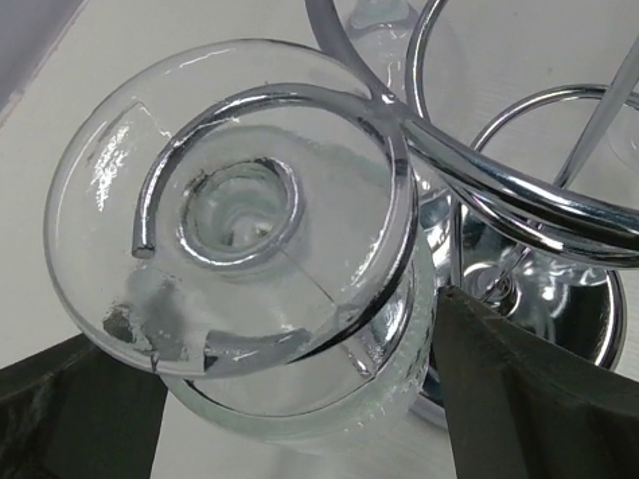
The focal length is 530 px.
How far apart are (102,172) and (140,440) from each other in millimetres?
69

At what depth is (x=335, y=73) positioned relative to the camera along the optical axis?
8.3 centimetres

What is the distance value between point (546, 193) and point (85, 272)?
2.70 inches

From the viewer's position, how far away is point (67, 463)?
92 millimetres

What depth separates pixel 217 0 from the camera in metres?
0.431

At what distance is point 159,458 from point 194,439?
2.2 centimetres

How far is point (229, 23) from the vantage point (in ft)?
1.375

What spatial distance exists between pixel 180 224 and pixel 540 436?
0.060 m

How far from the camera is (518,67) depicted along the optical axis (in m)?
0.363

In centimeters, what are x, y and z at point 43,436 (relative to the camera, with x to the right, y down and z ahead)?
(-4.4, 3.2, 8.5)

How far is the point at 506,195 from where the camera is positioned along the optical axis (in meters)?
0.075

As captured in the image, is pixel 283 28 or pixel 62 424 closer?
pixel 62 424

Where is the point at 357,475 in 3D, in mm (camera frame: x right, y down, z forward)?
(20, 125, 279)

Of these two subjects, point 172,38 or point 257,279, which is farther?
point 172,38

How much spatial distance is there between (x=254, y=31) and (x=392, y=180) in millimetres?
374

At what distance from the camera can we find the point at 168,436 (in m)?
0.303

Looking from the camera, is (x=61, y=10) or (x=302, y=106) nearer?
(x=302, y=106)

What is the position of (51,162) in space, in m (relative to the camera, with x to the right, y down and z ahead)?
(-0.199, -0.058, 0.393)

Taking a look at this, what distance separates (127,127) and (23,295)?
1.045 ft

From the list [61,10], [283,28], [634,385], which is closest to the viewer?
[634,385]

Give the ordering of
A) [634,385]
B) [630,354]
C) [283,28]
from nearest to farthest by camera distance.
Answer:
[634,385] < [630,354] < [283,28]

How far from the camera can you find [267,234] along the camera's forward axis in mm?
82

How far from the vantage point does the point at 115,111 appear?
89 millimetres
